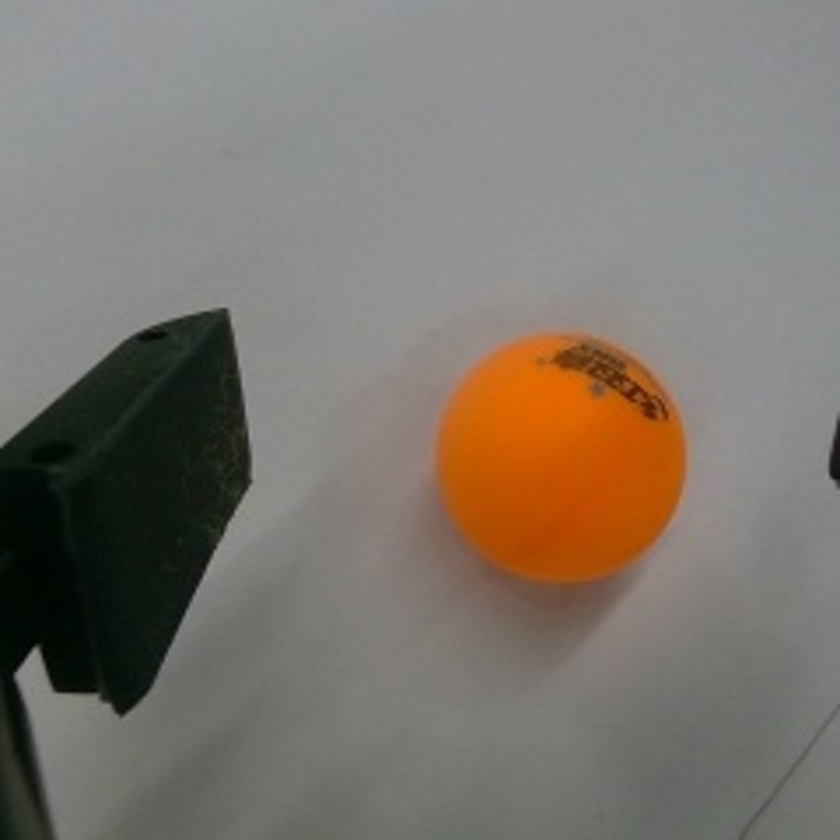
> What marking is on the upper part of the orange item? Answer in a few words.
dark printed lettering with a small star
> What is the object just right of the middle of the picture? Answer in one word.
ball
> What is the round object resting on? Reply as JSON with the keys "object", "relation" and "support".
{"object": "orange ball", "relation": "on", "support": "pale grey surface"}
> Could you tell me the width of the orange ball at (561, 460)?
My estimate is 38 mm.
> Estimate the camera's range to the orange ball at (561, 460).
Depth: 108 mm.
